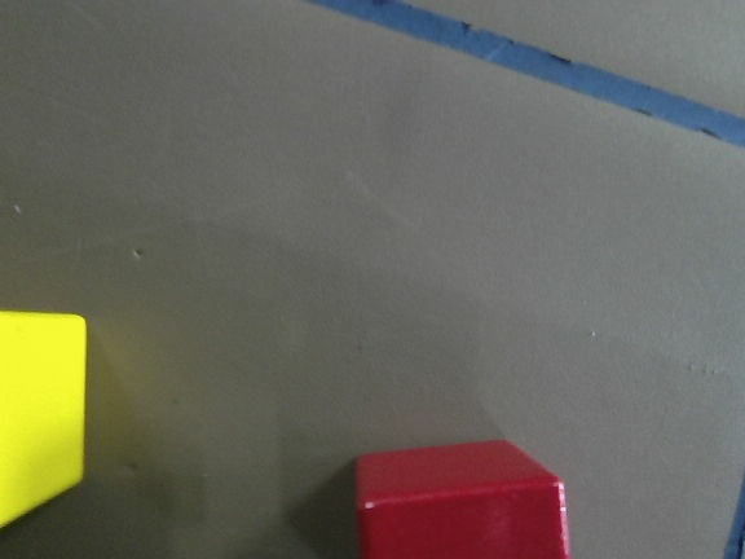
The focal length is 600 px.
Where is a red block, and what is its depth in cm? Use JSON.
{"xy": [466, 531], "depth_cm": 14.2}
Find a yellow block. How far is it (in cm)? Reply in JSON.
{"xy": [40, 413], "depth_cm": 15.1}
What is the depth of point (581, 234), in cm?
19.9
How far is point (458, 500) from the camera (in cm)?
14.1
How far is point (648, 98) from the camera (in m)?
0.202
